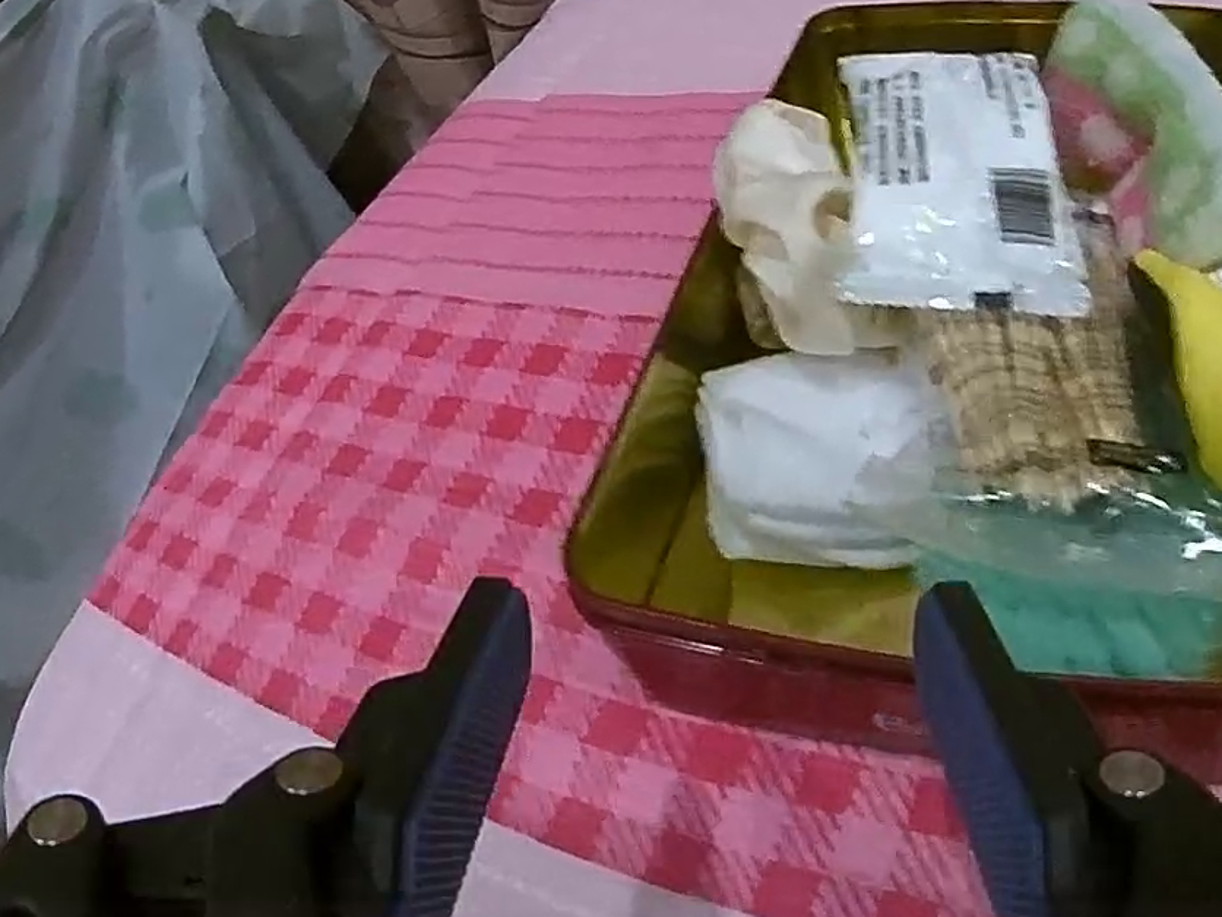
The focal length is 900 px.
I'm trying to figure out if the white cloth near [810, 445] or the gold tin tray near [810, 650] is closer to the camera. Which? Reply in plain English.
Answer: Between the white cloth near [810, 445] and the gold tin tray near [810, 650], the one that comes first in depth is the gold tin tray.
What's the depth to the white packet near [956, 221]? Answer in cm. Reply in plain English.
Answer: The z-distance from the camera to the white packet near [956, 221] is 19.6cm.
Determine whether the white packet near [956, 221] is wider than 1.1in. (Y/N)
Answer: Y
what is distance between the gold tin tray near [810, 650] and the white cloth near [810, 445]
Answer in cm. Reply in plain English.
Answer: Taking depth into account, the gold tin tray near [810, 650] and the white cloth near [810, 445] are 6.0cm apart.
